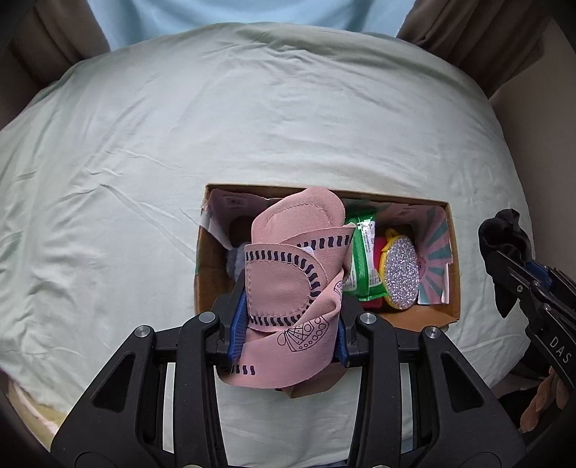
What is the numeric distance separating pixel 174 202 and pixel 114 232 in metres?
0.116

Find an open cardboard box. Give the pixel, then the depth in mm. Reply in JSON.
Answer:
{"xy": [455, 252], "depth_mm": 228}

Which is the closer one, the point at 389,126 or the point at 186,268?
the point at 186,268

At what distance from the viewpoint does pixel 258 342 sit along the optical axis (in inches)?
3.05

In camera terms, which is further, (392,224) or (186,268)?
(392,224)

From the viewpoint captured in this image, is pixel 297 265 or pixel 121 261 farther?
pixel 121 261

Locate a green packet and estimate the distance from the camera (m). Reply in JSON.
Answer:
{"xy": [364, 262], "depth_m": 0.232}

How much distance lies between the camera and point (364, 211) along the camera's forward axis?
253 mm

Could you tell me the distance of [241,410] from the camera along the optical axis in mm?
226

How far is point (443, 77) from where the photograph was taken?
45.0 centimetres

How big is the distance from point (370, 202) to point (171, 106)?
0.388 meters

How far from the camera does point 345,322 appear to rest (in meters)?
0.079

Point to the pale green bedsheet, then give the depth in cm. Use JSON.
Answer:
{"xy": [251, 107], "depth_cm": 35.6}

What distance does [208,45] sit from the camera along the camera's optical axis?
0.396 metres

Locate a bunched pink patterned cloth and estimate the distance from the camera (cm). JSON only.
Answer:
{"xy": [288, 281], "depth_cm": 9.0}

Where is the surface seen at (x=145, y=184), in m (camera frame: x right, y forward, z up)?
(-0.226, 0.296, 0.061)

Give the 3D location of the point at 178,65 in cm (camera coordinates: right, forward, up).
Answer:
(-25.6, 37.4, 37.0)

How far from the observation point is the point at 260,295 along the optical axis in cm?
9.1

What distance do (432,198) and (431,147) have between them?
12.7cm

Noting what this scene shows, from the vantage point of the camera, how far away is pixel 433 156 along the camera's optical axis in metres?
0.380

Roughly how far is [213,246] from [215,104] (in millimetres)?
279
